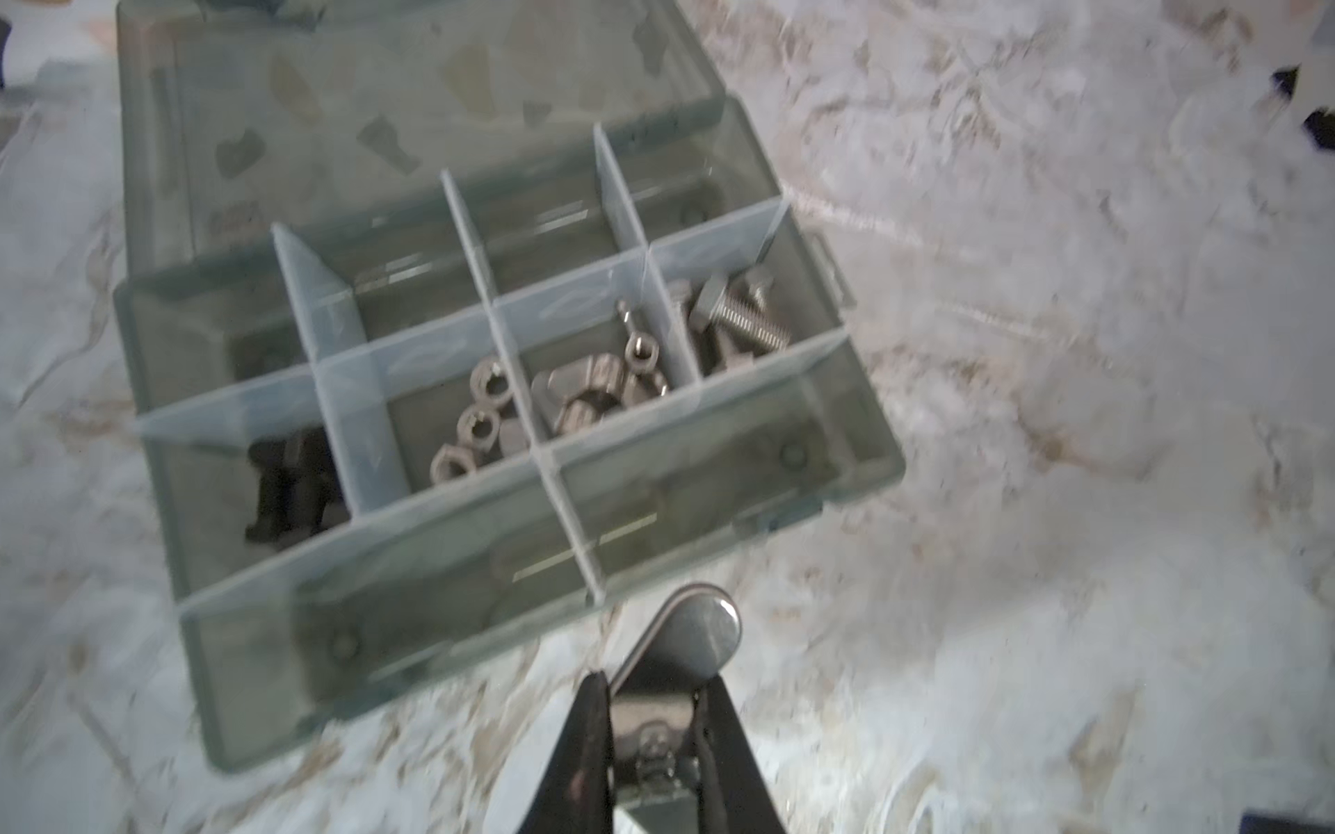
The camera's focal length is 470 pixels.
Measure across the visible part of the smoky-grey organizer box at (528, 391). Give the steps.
True size ≈ 30.1 cm
Edge pixels: (164, 531), (837, 274)
Size in the image = √((837 - 164)² + (531 - 274)²) = 720 px
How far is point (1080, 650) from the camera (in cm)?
24.3
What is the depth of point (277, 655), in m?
0.213
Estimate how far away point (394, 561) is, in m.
0.230
